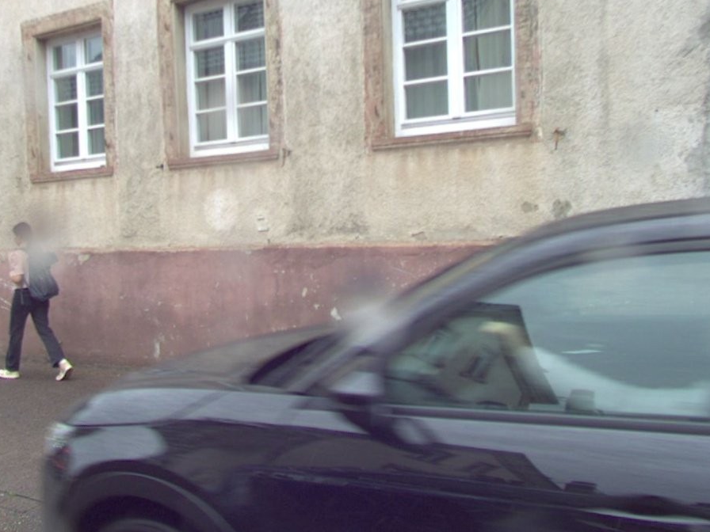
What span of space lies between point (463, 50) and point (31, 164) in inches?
189

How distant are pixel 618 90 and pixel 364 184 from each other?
1956 mm

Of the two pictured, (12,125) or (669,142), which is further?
(12,125)

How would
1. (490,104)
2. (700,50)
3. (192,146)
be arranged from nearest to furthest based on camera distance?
(700,50), (490,104), (192,146)

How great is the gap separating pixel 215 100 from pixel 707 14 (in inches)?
172

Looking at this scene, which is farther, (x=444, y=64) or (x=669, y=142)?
(x=444, y=64)

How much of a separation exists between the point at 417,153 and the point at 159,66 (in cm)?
277

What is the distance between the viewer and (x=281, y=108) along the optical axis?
266 inches

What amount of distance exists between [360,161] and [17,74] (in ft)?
14.2

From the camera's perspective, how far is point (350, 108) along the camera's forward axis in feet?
21.4

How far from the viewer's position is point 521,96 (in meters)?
6.51

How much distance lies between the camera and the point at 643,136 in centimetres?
558

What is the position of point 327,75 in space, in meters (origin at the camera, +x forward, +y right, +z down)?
(6.55, -0.24, -1.53)

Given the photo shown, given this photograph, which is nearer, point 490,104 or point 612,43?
point 612,43

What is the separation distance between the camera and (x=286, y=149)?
22.0 ft

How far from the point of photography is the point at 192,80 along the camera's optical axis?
7.40 m

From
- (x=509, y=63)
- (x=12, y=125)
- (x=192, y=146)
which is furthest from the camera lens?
(x=12, y=125)

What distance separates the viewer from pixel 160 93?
24.1 ft

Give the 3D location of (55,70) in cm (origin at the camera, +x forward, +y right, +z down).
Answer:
(822, -327, -208)

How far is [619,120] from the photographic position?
5.62 meters

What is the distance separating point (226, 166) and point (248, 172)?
0.81 feet

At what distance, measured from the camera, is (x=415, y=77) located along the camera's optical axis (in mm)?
6489

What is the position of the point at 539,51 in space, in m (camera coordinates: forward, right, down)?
(5.85, 1.28, -1.49)
